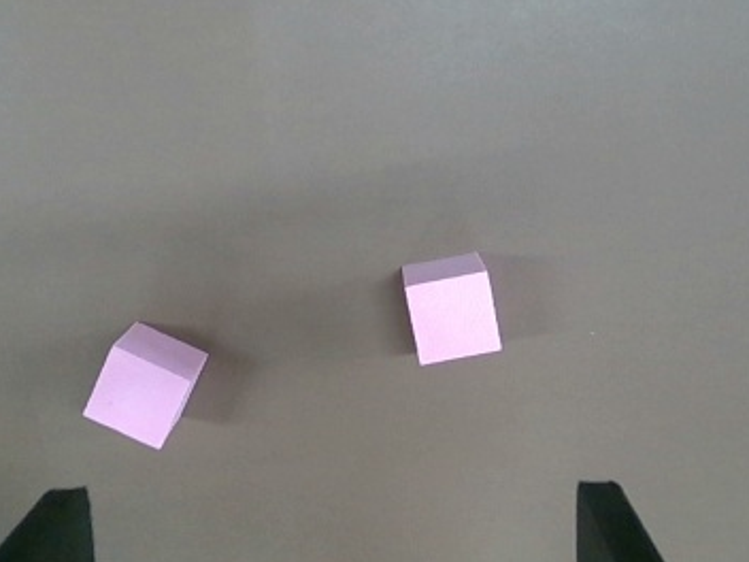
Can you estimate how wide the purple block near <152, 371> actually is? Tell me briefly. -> About 2.5 inches across.
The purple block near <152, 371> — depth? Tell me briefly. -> Approximately 23.5 inches.
